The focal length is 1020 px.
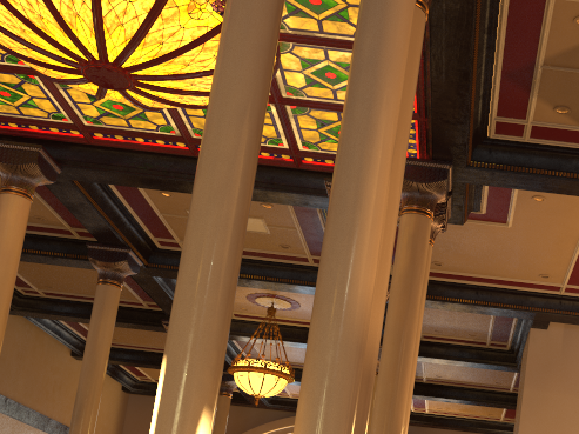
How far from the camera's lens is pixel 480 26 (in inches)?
359

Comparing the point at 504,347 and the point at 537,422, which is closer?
the point at 537,422

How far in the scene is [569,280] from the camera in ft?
49.5

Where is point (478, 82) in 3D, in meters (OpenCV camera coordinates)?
(1.78, -1.27, 10.05)

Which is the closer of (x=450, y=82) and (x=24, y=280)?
(x=450, y=82)

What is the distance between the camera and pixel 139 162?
13.4m

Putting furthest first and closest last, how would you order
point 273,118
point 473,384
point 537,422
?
point 473,384 > point 537,422 > point 273,118

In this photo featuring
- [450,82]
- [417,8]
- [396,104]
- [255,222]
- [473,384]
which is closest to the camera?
[396,104]

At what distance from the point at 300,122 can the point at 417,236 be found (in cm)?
182

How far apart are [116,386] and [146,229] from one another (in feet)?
41.7

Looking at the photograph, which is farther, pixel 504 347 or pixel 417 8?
pixel 504 347

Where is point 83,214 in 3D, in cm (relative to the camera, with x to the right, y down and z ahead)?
(-277, 3, 1508)

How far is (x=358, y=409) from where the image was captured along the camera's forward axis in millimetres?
6690

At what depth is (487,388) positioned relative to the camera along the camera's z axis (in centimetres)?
2280

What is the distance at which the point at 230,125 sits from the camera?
6572 mm

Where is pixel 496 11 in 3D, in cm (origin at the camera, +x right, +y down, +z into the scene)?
(174, -173, 908)

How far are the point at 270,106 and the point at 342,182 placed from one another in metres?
5.33

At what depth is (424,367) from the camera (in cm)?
2178

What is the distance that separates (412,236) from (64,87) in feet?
13.4

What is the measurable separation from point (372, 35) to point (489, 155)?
196 inches

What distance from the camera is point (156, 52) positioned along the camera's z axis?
32.4ft

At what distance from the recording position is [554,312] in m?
15.8

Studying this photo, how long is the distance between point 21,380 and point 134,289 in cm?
440
